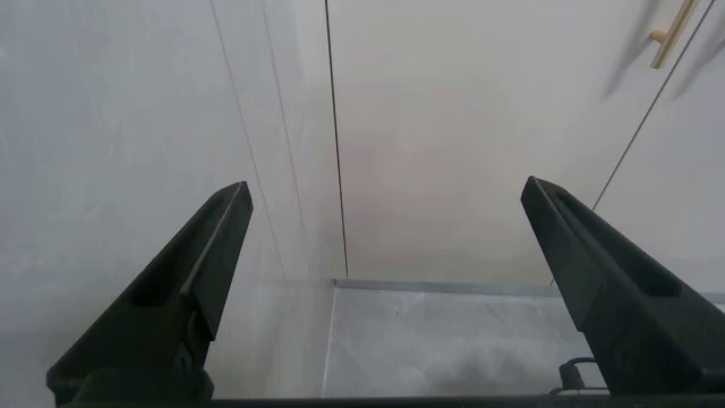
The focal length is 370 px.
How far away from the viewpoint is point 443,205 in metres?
0.69

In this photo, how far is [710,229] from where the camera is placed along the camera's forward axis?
2.274ft

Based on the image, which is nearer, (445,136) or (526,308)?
(445,136)

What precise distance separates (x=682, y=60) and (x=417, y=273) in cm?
59.3

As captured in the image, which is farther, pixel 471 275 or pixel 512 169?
pixel 471 275

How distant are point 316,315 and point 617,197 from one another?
58.5cm

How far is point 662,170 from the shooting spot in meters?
0.60

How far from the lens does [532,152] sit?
0.60 m

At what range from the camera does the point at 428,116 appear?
1.853 feet

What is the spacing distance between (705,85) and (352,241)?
24.19 inches

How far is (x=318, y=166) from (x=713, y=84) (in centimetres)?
57.6

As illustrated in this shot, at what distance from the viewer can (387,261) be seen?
82.8 centimetres

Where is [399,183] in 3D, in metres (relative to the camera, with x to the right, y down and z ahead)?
(0.070, -0.049, 0.662)

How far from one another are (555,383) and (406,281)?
366mm

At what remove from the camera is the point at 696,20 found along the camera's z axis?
44.5 cm

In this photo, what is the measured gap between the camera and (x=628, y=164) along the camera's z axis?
60.3cm

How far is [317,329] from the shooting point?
0.69 meters

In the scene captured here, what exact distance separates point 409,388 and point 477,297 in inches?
10.52

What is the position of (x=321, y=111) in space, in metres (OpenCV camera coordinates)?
(-0.060, -0.152, 0.566)

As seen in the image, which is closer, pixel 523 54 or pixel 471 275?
pixel 523 54

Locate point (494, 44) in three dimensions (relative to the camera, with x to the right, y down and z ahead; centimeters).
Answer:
(17.7, -21.9, 48.3)
